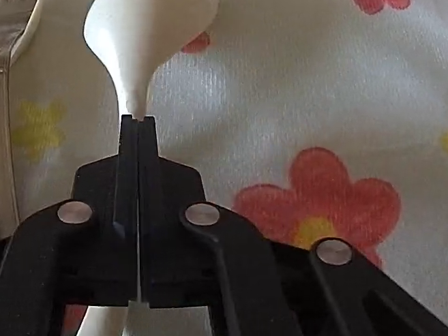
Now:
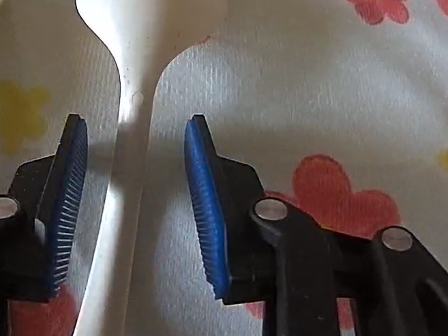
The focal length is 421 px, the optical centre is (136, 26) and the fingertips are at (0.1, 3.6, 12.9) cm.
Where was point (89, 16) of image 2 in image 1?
[90, 37]
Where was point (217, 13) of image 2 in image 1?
[206, 21]
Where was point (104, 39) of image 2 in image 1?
[101, 57]
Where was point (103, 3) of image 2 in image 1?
[101, 24]
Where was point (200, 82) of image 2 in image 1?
[200, 87]
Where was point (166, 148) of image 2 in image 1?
[171, 149]
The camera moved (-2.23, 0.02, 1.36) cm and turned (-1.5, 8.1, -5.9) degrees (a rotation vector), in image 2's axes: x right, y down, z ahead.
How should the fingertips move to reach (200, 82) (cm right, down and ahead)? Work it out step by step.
Same point in image 1: (200, 87)
Lens distortion: small
With the camera's turn undone = (200, 87) rotated by (1.5, -8.1, 5.9) degrees = (134, 78)
Shift in x = 134 - 200 = -66 px
Pixels from centre = 134 - 136 = -2 px
Depth = (focal length · move right - pixels from centre · move ahead) / shift = (421 · (-2.23) - (-2) · 1.36) / (-66) = (-938.83 - (-2.72)) / (-66) = -936.11 / (-66) = 14.2 cm
Right of the camera = (x - centre x) · depth / focal length = (200 - 136) · 14.2 / 421 = 2.2 cm
Down from the camera = (y - centre y) · depth / focal length = (82 - 26) · 14.2 / 421 = 1.9 cm
Offset = (right, down, depth) - fingertips = (2.2, 1.9, 14.2) - (0.1, 3.6, 12.9) = (2.1, -1.7, 1.3) cm
If I closed now, would that point be between the fingertips? no
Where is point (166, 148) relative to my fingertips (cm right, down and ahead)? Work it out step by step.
Same point in image 1: (171, 149)
Lens distortion: small
With the camera's turn undone = (171, 149) rotated by (1.5, -8.1, 5.9) degrees = (99, 137)
Shift in x = 99 - 166 = -67 px
Pixels from centre = 99 - 136 = -37 px
Depth = (focal length · move right - pixels from centre · move ahead) / shift = (421 · (-2.23) - (-37) · 1.36) / (-67) = (-938.83 - (-50.32)) / (-67) = -888.51 / (-67) = 13.3 cm
Right of the camera ≈ 1.0 cm
Down from the camera ≈ 4.0 cm
Offset = (right, down, depth) - fingertips = (1.0, 4.0, 13.3) - (0.1, 3.6, 12.9) = (0.9, 0.4, 0.4) cm
If I closed now, would that point be between the fingertips? yes
